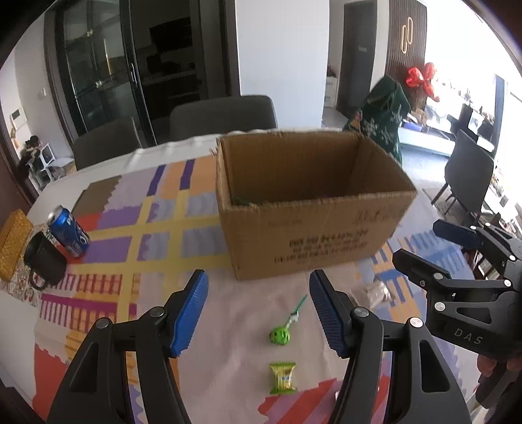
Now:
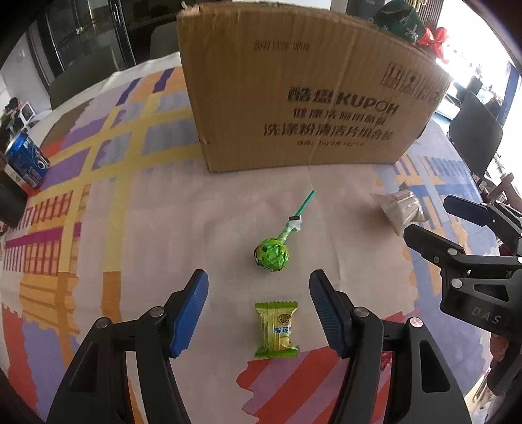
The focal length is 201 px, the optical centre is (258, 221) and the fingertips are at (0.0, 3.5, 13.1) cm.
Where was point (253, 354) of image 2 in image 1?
[268, 393]
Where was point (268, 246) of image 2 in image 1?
[277, 332]
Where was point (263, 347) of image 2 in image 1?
[274, 388]
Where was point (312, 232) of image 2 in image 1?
[306, 321]
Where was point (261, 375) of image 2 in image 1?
[273, 406]
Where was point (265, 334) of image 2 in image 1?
[276, 381]
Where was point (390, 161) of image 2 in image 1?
[369, 255]
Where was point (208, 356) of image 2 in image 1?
[240, 396]
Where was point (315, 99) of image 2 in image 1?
[307, 242]
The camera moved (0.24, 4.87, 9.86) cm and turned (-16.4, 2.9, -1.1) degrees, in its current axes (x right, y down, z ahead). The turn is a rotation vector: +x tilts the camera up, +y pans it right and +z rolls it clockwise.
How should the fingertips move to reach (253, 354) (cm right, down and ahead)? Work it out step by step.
Same point in image 1: (268, 393)
Lens distortion: too large to triangulate
Depth by eye ≈ 12.6 cm
Right of the camera ≈ -0.4 cm
Down from the camera ≈ 9.9 cm
From the fingertips = (right, down, depth) - fingertips = (-0.4, 9.9, 12.6) - (0.0, 3.5, 13.1) = (-0.4, 6.4, -0.5) cm
Would closing now pinch that exact spot? no
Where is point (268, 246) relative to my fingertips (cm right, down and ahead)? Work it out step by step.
Same point in image 1: (277, 332)
Lens distortion: too large to triangulate
Depth by eye ≈ 13.8 cm
Right of the camera = (x - centre x) × depth / focal length = (268 - 258) × 13.8 / 201 = 0.7 cm
Down from the camera = (y - centre y) × depth / focal length = (246 - 221) × 13.8 / 201 = 1.7 cm
From the fingertips = (right, down, depth) - fingertips = (0.7, 1.7, 13.8) - (0.0, 3.5, 13.1) = (0.7, -1.8, 0.7) cm
Would closing now pinch that exact spot? maybe
